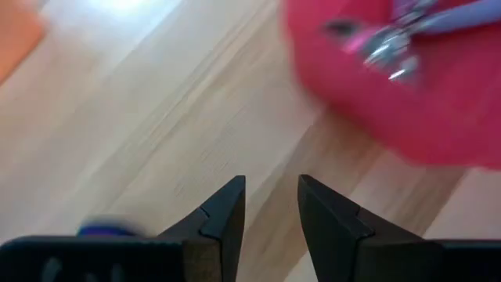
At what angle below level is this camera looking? ~75 degrees.
